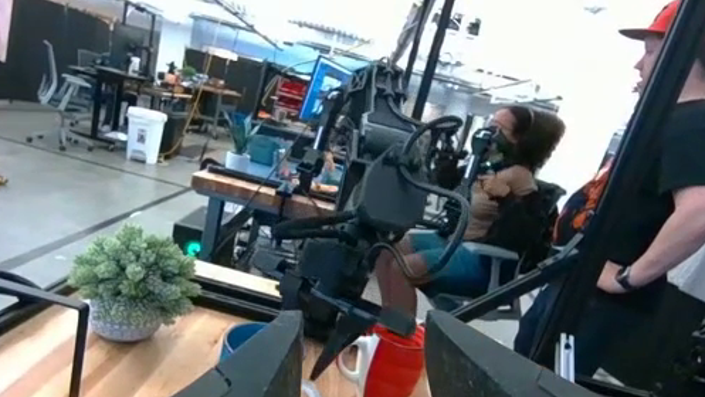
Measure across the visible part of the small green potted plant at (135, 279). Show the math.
Physical size ≈ 12.6 cm
Edges: (113, 235), (159, 326)
Size in the image = √((159 - 113)² + (326 - 235)²) = 102 px
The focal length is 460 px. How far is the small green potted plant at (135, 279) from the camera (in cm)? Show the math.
Depth = focal length · physical size / size in the image = 460 · 12.6 / 102 = 56.8 cm
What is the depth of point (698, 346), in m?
0.727
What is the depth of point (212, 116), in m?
5.405
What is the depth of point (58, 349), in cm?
54.5
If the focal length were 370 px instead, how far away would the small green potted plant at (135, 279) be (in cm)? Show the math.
Depth = focal length · physical size / size in the image = 370 · 12.6 / 102 = 45.7 cm
